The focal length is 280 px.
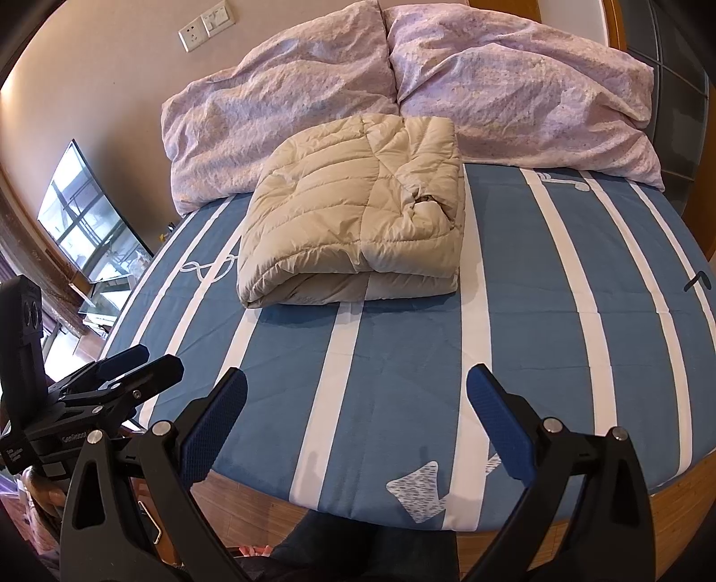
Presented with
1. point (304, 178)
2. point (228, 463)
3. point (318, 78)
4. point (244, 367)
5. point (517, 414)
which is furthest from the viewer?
point (318, 78)

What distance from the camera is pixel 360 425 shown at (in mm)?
218

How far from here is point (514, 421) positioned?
0.07 metres

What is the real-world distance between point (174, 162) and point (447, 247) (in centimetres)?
75.6

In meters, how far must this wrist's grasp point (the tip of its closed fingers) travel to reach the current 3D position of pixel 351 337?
0.15

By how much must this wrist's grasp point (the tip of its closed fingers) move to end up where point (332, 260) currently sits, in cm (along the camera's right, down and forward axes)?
(-2.3, -6.3, 11.6)

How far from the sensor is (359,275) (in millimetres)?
274

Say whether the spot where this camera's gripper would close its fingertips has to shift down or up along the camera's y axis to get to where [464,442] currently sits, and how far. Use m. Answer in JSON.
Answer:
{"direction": "down", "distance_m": 0.085}

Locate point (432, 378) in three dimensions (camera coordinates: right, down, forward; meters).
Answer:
(0.066, 0.077, 0.228)

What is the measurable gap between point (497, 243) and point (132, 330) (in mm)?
628

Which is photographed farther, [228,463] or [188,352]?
[188,352]

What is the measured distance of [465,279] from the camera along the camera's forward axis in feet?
0.93

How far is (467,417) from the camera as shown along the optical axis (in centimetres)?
19.8

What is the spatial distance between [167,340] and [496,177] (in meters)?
0.59

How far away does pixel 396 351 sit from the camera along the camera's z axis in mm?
254

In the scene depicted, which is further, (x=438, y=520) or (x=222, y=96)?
(x=222, y=96)

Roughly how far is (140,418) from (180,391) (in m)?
0.10

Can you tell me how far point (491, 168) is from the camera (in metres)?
0.41

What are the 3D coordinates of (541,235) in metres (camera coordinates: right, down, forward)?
(0.238, -0.071, 0.293)

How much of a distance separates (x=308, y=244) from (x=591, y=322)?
0.30m

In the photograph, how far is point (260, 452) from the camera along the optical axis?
21.9 centimetres

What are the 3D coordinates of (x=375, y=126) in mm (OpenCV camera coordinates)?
(26, -229, 333)

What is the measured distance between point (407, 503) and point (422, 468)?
0.03m

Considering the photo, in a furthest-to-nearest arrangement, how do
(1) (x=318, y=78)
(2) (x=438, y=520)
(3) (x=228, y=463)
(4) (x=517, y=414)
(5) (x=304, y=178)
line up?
(1) (x=318, y=78), (5) (x=304, y=178), (3) (x=228, y=463), (2) (x=438, y=520), (4) (x=517, y=414)

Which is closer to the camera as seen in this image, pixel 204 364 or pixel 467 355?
pixel 467 355

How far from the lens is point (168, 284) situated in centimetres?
44.8

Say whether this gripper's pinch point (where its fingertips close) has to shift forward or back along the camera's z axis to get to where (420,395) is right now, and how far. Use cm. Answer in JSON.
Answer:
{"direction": "forward", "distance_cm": 9.2}
